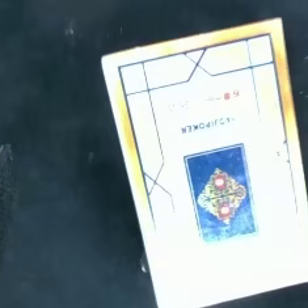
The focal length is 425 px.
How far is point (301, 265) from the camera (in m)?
0.150
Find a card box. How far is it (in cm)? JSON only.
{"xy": [213, 166], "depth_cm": 14.3}
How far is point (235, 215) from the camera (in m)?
0.146
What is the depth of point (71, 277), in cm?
16.4
